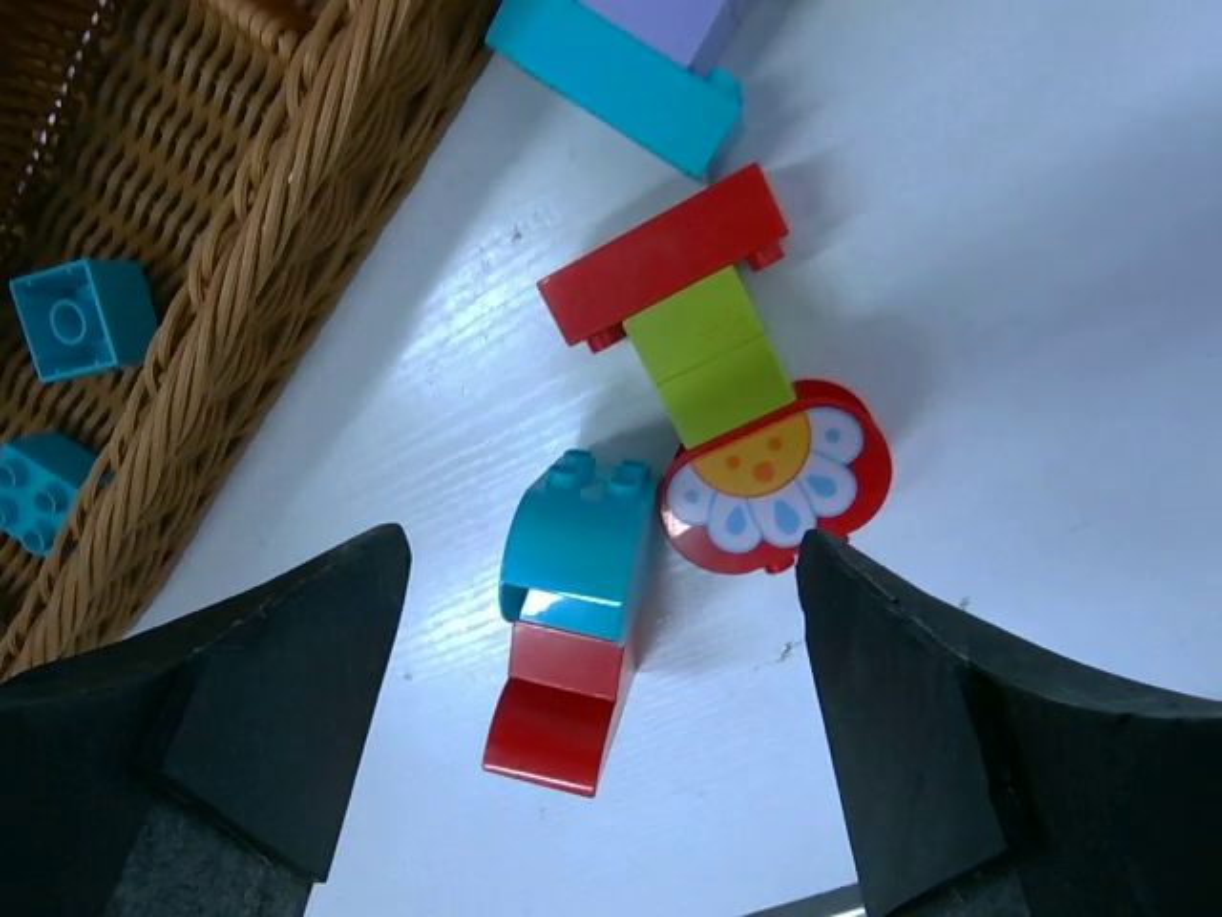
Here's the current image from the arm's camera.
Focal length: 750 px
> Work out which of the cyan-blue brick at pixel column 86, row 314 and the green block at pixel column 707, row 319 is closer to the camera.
green block
